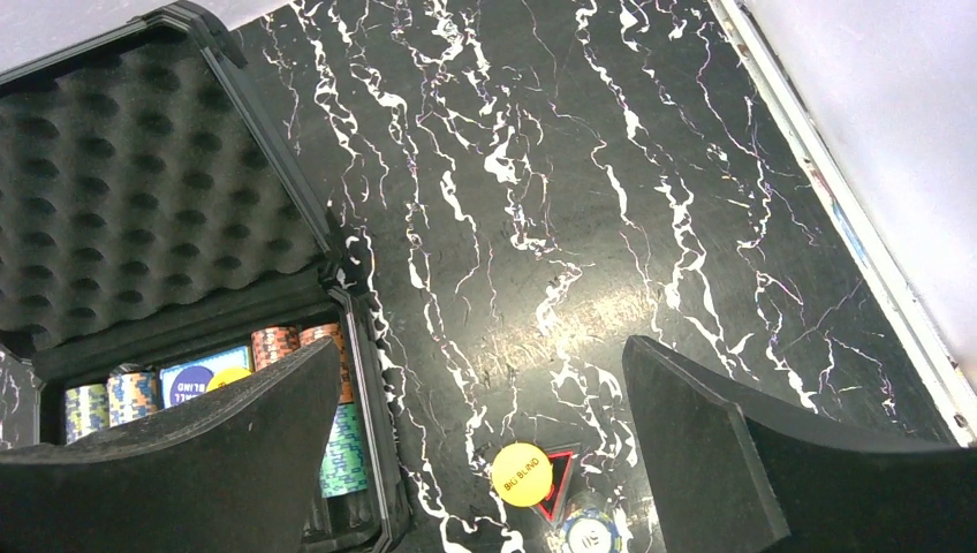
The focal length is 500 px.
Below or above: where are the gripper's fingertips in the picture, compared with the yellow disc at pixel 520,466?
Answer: Above.
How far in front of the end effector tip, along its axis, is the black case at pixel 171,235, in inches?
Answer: Approx. 8.3 inches.
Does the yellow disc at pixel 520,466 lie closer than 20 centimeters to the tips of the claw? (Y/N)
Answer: N.
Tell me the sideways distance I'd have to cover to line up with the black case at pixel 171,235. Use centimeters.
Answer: Left 25.0 centimeters.
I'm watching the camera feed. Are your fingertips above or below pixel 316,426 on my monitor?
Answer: Above.
